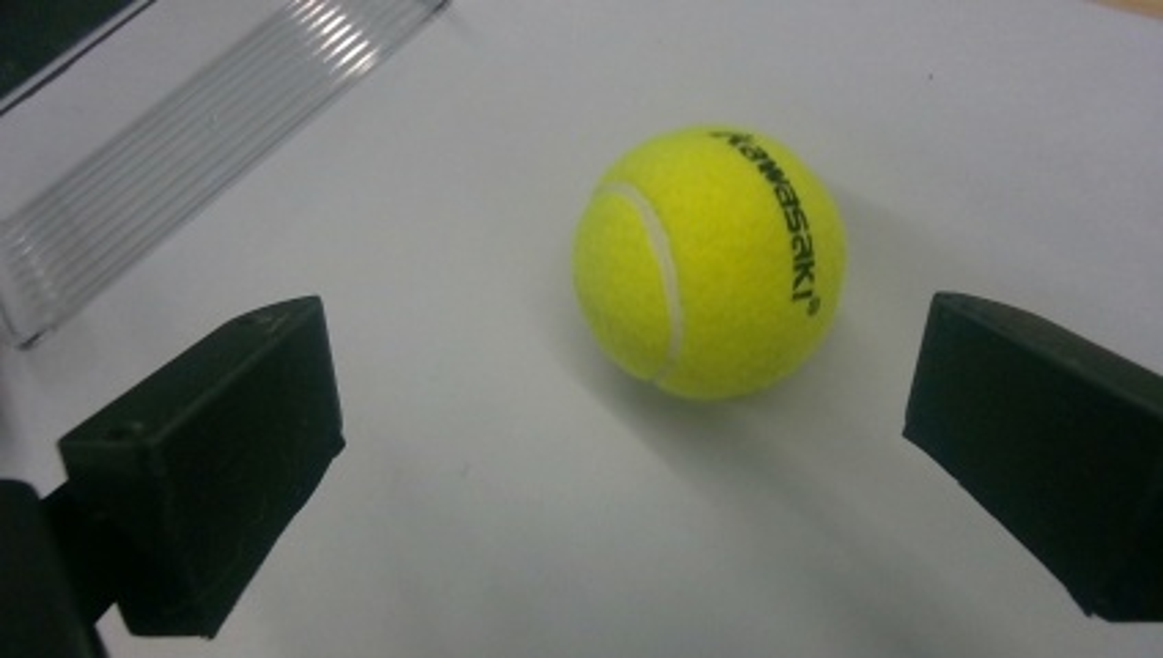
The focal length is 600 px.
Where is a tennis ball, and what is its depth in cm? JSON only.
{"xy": [709, 239], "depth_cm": 12.1}
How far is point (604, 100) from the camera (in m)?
0.24
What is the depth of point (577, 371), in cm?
18.6
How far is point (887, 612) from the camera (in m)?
0.14
